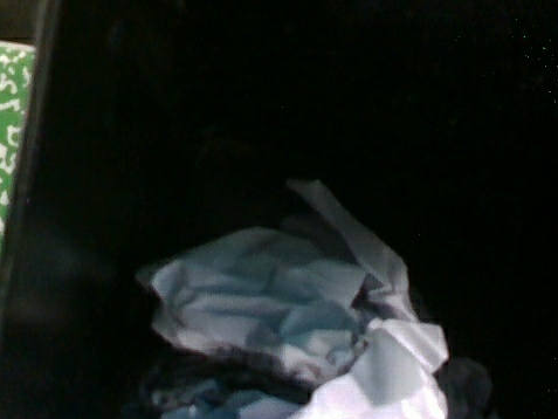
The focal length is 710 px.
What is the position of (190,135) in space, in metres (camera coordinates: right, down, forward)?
(-0.022, -0.019, 0.178)

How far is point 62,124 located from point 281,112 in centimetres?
7.7

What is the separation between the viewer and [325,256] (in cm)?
12.1

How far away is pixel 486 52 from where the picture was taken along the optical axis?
91 millimetres

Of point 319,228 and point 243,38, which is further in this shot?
point 319,228

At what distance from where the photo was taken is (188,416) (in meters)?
0.104

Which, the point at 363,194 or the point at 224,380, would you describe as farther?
the point at 363,194

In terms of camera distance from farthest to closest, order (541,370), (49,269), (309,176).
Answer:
(309,176), (541,370), (49,269)

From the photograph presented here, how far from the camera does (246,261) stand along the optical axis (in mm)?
117

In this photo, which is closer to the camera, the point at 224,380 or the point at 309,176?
the point at 224,380

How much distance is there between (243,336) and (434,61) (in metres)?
0.049

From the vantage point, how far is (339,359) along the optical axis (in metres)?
0.102

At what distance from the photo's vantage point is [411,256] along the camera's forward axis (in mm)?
195

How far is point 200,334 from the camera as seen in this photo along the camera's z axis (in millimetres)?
112

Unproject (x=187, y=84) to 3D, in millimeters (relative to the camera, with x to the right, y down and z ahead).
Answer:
(-17, -23, 133)

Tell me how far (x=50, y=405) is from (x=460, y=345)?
0.129 meters

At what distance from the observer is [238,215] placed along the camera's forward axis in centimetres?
19.4

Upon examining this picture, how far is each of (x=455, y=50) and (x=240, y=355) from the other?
5.5 centimetres

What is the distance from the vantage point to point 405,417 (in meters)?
0.107

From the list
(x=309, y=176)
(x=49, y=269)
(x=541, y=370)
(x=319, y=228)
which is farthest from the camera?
(x=309, y=176)

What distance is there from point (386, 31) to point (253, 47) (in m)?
0.024

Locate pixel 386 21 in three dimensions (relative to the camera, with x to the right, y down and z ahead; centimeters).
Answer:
(1.3, -2.2, 8.7)
